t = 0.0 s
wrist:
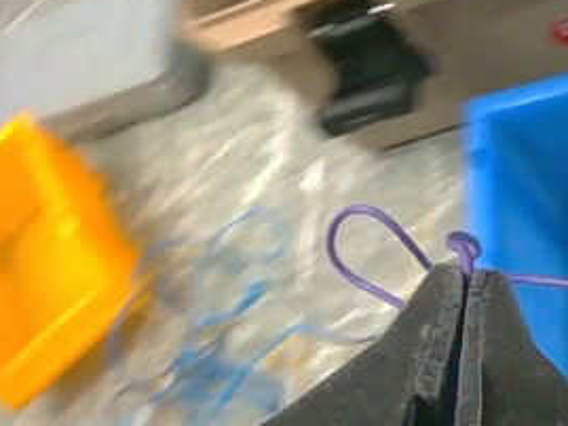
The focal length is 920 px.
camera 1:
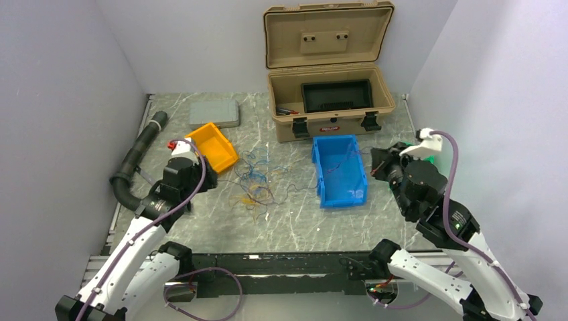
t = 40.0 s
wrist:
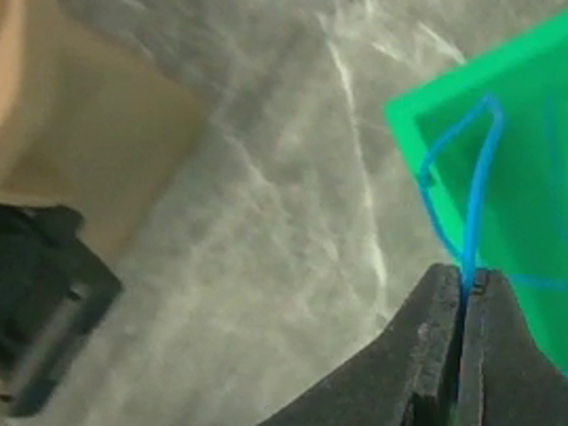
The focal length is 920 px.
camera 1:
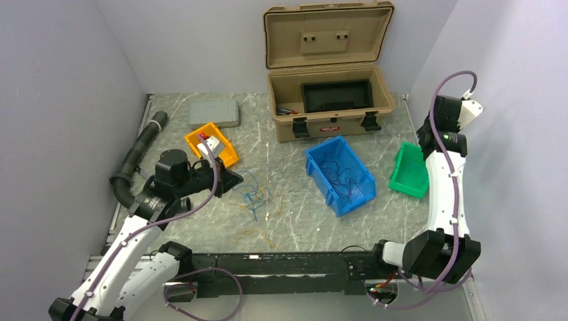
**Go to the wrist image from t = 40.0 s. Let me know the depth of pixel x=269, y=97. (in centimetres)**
Roughly 46.7 centimetres.

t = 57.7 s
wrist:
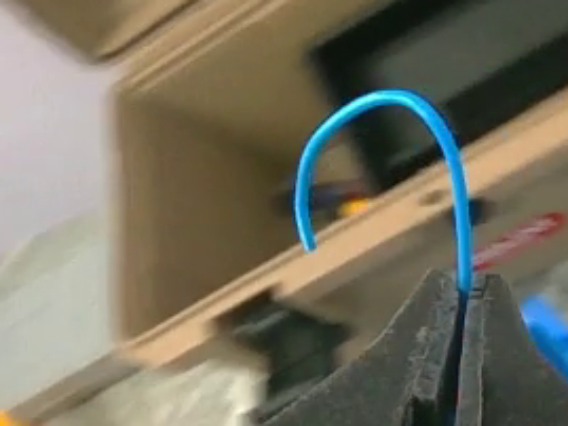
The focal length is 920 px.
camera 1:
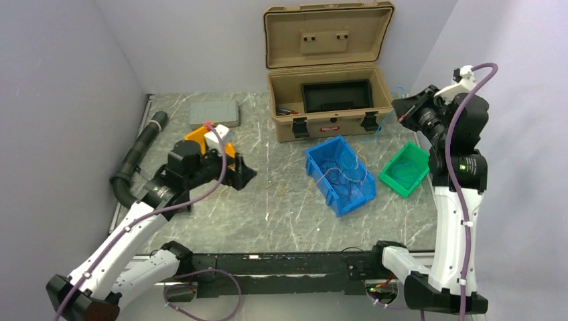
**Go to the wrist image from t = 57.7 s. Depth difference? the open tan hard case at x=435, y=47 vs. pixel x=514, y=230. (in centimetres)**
Roughly 10.2 centimetres.

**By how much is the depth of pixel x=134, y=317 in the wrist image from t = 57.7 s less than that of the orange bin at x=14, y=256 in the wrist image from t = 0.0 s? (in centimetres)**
19.6 centimetres.

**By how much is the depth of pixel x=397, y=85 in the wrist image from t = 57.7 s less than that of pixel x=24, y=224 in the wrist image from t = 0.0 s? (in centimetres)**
13.6 centimetres.

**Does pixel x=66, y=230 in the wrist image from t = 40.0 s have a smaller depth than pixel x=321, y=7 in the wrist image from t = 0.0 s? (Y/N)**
Y.

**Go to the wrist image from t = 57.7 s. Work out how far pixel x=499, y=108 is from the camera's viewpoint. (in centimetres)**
Roughly 59.8 centimetres.

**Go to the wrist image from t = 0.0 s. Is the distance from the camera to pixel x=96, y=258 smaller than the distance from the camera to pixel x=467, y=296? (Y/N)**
N.

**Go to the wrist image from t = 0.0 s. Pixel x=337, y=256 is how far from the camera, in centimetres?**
Roughly 61.3 centimetres.

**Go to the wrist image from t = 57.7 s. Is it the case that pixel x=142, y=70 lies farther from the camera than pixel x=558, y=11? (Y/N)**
Y.

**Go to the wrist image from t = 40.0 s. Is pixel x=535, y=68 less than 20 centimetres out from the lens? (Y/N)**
N.

